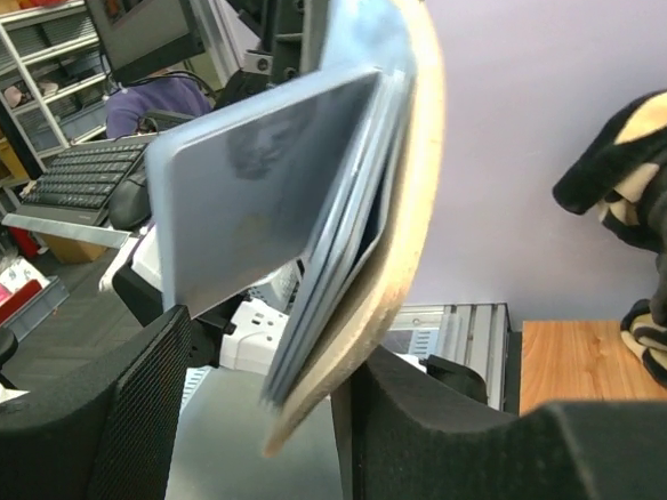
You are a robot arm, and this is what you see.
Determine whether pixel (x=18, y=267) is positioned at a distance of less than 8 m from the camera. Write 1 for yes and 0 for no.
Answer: 1
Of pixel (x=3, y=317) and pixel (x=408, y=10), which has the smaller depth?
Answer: pixel (x=408, y=10)
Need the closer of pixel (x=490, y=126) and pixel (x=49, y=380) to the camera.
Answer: pixel (x=490, y=126)
